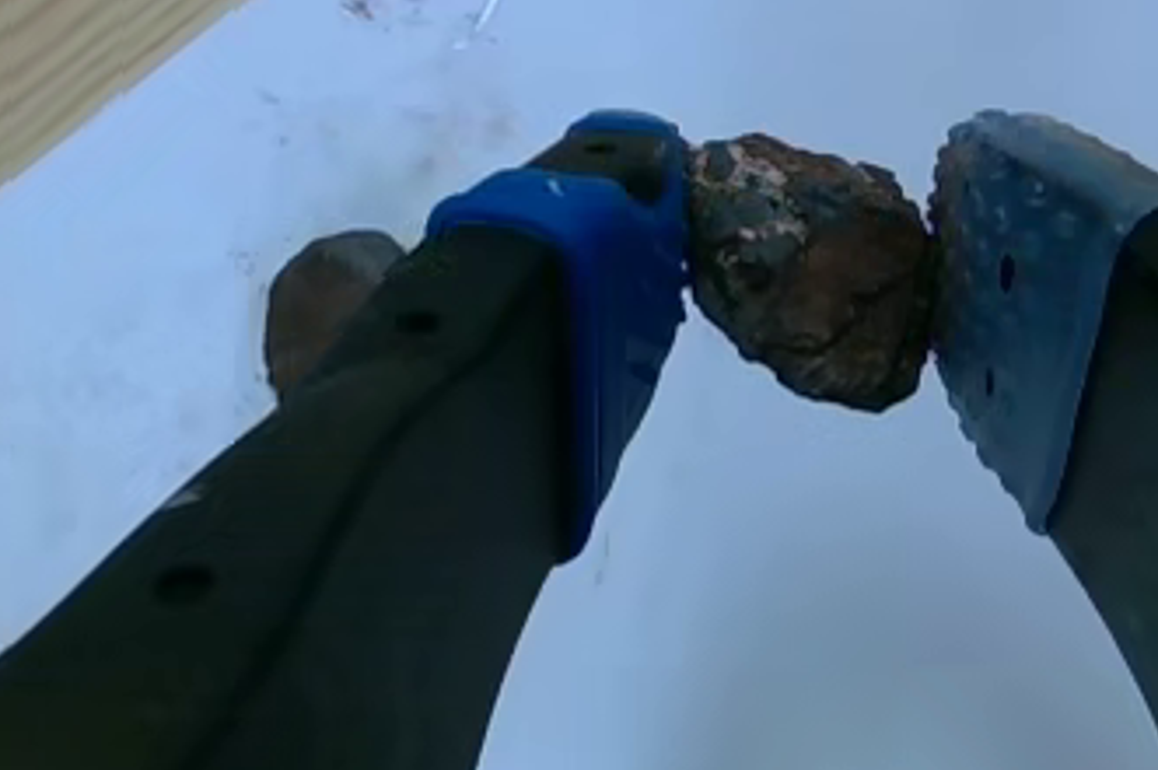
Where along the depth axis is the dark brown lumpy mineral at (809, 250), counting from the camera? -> 12.7 cm.
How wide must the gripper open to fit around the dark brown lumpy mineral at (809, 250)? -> 2.3 cm.
